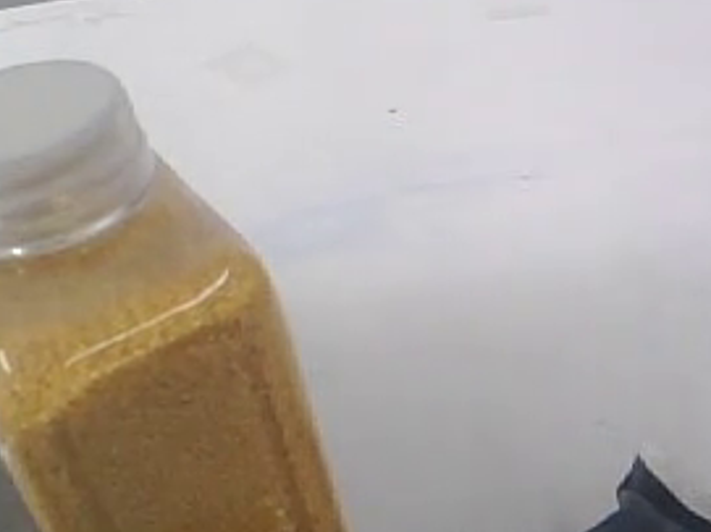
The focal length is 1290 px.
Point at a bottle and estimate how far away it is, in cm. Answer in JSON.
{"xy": [111, 321], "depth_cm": 22.0}
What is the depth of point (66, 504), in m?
0.224
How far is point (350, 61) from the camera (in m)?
0.585
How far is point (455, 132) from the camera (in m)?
0.518
